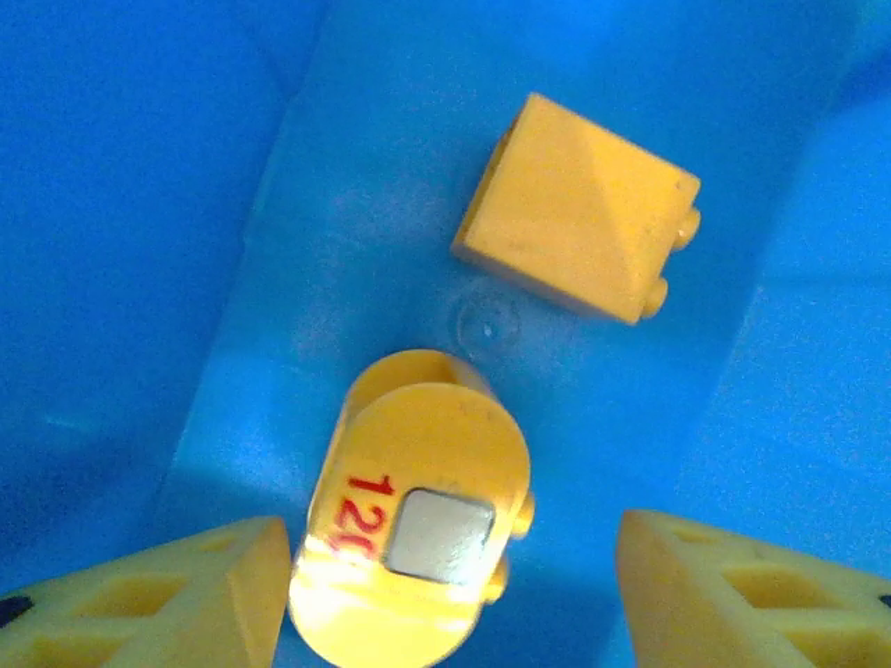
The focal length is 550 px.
(1) How far apart sideways are the gripper tips and the yellow-orange lego near column 422, row 497, and in what direction? Report lengths in m.
Solution: Left by 0.006 m
